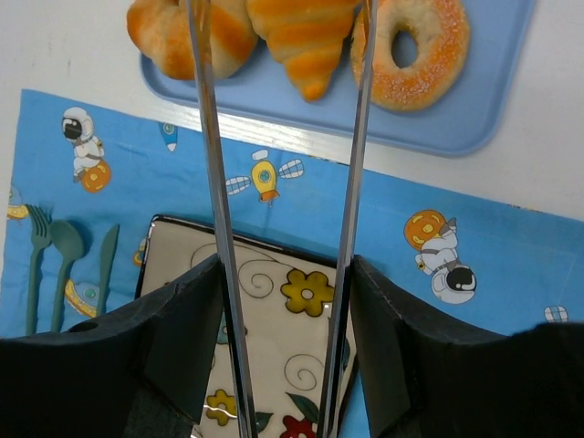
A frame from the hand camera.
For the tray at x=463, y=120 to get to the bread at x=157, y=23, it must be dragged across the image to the left.
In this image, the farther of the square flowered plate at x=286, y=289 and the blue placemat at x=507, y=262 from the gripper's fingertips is the blue placemat.
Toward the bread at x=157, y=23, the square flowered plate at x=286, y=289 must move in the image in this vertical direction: up.
